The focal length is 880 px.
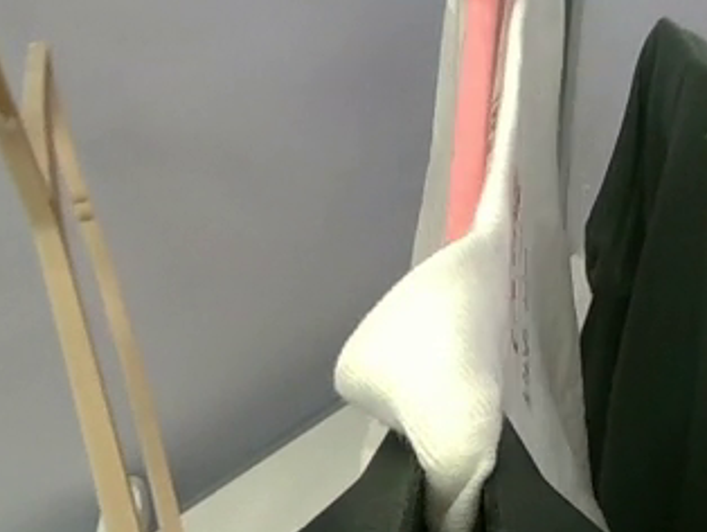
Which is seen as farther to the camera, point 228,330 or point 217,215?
point 228,330

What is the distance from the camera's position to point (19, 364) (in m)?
0.562

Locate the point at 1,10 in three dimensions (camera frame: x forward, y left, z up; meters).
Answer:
(0.440, 0.163, 0.119)

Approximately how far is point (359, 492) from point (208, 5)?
438mm

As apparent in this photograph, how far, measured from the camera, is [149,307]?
600 millimetres

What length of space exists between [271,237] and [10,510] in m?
0.259

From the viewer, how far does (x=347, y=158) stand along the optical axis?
631 mm

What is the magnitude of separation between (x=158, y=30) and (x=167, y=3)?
0.050ft

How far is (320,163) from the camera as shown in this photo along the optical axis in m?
0.619

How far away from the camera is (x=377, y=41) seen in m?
0.587

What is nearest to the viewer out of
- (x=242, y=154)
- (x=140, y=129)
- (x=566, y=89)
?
(x=140, y=129)

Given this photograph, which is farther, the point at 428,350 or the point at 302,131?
the point at 302,131

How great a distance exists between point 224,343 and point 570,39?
34.6 centimetres

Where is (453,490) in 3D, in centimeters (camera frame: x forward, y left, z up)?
(10.7, -1.2, -2.8)

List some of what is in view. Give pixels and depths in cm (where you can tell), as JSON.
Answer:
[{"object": "salmon-pink hanger", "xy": [471, 109]}, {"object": "white t-shirt", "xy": [435, 368], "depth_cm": 11.6}, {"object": "dark grey t-shirt", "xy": [694, 357]}]

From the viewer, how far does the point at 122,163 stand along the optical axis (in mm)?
528

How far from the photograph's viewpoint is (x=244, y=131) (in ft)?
1.852

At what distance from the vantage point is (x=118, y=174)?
531 mm
